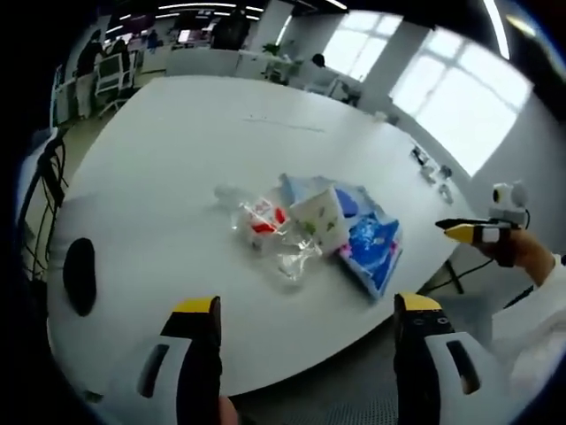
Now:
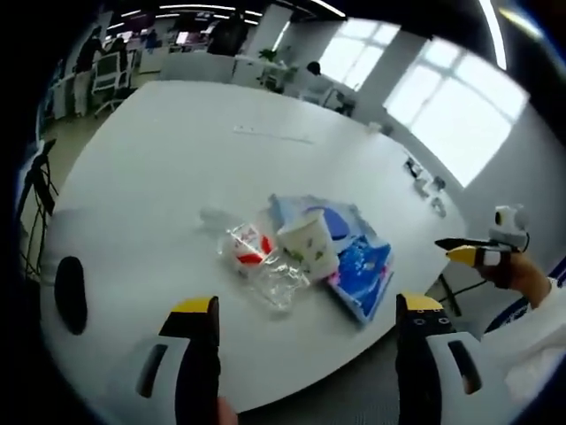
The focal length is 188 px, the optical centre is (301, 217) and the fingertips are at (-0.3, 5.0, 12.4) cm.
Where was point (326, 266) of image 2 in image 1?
[338, 238]
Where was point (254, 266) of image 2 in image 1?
[268, 236]
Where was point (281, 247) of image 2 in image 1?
[294, 219]
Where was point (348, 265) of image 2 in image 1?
[358, 239]
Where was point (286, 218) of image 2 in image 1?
[296, 196]
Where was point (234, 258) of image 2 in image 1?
[249, 228]
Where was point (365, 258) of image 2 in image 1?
[375, 234]
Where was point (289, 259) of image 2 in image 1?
[301, 231]
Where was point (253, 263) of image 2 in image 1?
[267, 232]
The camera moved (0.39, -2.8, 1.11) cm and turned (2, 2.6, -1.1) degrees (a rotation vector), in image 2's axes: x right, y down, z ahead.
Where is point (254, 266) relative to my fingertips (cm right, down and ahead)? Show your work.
Match in image 1: (268, 236)
Lens distortion: too large to triangulate
Estimated depth ≈ 20.7 cm
Right of the camera ≈ -5.5 cm
Down from the camera ≈ 5.6 cm
From the fingertips = (right, down, depth) - fingertips = (-5.5, 5.6, 20.7) - (-0.3, 5.0, 12.4) = (-5.2, 0.6, 8.3) cm
Between the fingers? no
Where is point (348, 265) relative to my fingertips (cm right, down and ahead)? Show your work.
Match in image 1: (358, 239)
Lens distortion: small
With the camera's turn undone = (358, 239) rotated by (-2, -2.6, 1.1) degrees = (349, 246)
Disparity in y = 246 - 265 = -19 px
Pixels from centre = 246 - 217 = 29 px
Depth = (focal length × move down - pixels from centre × move ahead) / disparity = (188 × (-2.8) - 29 × 1.11) / (-19) = (-526.4 - 32.19) / (-19) = -558.59 / (-19) = 29.4 cm
Right of the camera ≈ 7.5 cm
Down from the camera ≈ 7.7 cm
From the fingertips = (right, down, depth) - fingertips = (7.5, 7.7, 29.4) - (-0.3, 5.0, 12.4) = (7.8, 2.7, 17.0) cm
Between the fingers? no
